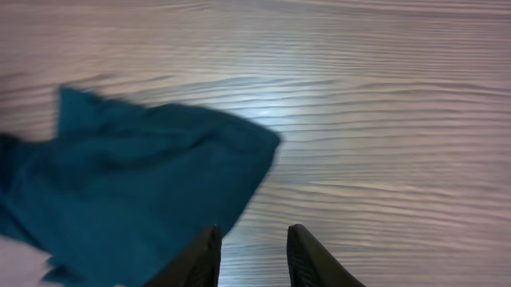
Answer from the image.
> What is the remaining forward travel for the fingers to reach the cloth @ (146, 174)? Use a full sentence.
The forward offset of the cloth from the gripper's fingertips along the gripper's axis is 173 mm.
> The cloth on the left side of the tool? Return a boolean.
true
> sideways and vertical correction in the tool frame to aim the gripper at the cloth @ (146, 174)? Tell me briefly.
Move 119 mm to the left and 80 mm down.
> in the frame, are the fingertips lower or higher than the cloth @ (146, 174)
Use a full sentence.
The fingertips are lower in the frame.
